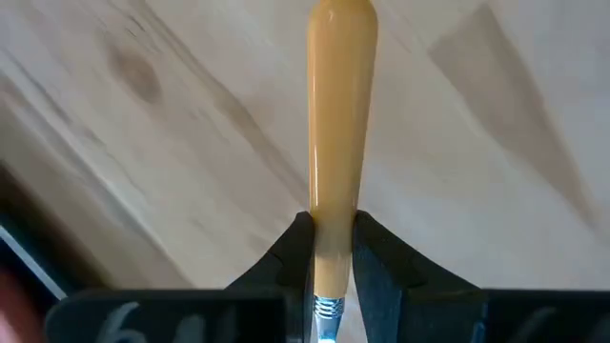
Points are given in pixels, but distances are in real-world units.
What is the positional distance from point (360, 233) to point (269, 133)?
9.2 cm

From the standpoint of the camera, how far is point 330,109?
0.255 ft

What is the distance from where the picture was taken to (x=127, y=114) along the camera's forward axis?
17.6 centimetres

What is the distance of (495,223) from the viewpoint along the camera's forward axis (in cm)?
15.5

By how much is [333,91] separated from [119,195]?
16.9 cm

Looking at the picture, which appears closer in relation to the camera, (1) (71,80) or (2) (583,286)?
(2) (583,286)

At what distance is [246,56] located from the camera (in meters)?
0.158

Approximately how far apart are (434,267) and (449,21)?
0.396ft

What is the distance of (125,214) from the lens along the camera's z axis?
19.0 cm

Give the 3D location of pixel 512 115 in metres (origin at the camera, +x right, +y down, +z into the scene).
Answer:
(0.096, -0.027, 0.143)

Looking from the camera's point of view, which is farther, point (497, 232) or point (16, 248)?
point (16, 248)

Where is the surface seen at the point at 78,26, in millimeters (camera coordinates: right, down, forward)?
(-127, -82, 170)

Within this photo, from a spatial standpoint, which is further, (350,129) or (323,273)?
(323,273)

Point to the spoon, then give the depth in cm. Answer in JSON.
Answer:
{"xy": [341, 143], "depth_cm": 8.2}

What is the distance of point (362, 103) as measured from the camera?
78 millimetres

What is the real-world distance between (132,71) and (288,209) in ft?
0.380

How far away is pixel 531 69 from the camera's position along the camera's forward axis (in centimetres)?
13.8

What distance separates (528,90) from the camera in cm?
14.0
